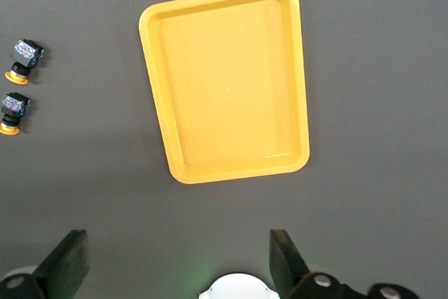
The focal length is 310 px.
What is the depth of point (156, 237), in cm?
69.1
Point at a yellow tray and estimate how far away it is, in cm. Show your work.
Pixel: (224, 55)
Edges: (154, 98), (304, 73)
Size in the image = √((304 − 154)² + (98 − 73)²) = 152 px
True size ≈ 26.4 cm
Distance from the camera = focal length × true size ÷ size in the image = 310 × 26.4 ÷ 152 = 53.8 cm
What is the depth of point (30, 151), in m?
0.651
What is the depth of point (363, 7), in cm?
51.4
